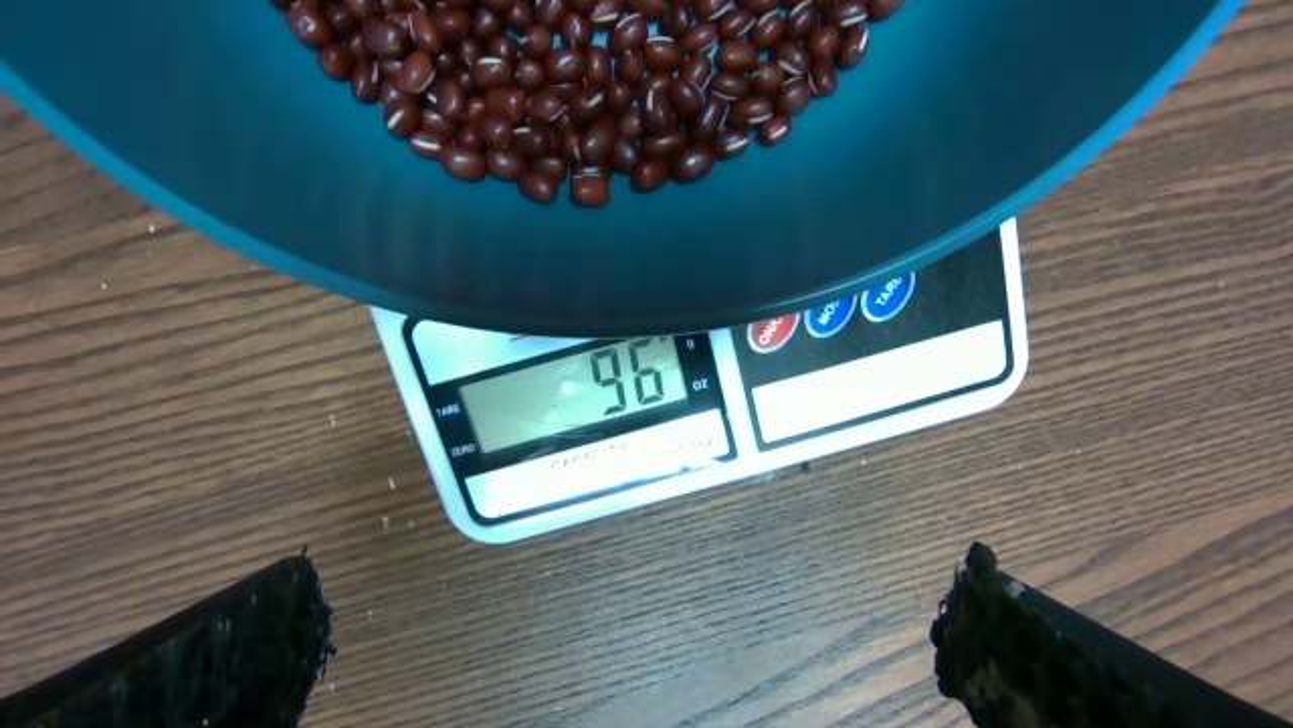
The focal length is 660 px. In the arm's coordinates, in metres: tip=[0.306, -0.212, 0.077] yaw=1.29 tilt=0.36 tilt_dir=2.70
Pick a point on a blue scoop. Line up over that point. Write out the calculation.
Blue scoop: pixel (995, 89)
Going straight down, the gripper lands at: (628, 474)
Gap right in the image ≈ 0.051 m
Gap up in the image ≈ 0.073 m
Image right, in the arm's axes = (cos(yaw), sin(yaw)) = (cos(1.29), sin(1.29)) = (0.277, 0.961)
Image up, in the arm's axes = (-sin(yaw), cos(yaw)) = (-0.961, 0.277)
Move = gap right * image right + gap up * image up = 0.051 * (0.277, 0.961) + 0.073 * (-0.961, 0.277) = (-0.056, 0.069) m
Goal = tip + move = (0.306, -0.212) + (-0.056, 0.069) = (0.250, -0.143) m
Distance to move = sqrt((-0.056)^2 + 0.069^2) = 0.089 m
Lined up already (within 0.02 m)? 0.089 >= 0.02, so no
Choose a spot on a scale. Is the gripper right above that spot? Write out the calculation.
Scale: pixel (576, 427)
Going straight down, the gripper lands at: (628, 474)
Gap right in the image ≈ -0.013 m
Gap up in the image ≈ 0.012 m
Image right, in the arm's axes = (cos(yaw), sin(yaw)) = (cos(1.29), sin(1.29)) = (0.277, 0.961)
Image up, in the arm's axes = (-sin(yaw), cos(yaw)) = (-0.961, 0.277)
Move = gap right * image right + gap up * image up = -0.013 * (0.277, 0.961) + 0.012 * (-0.961, 0.277) = (-0.015, -0.009) m
Goal = tip + move = (0.306, -0.212) + (-0.015, -0.009) = (0.291, -0.221) m
Distance to move = sqrt((-0.015)^2 + (-0.009)^2) = 0.017 m
Lined up (within 0.02 m)? 0.017 < 0.02, so yes
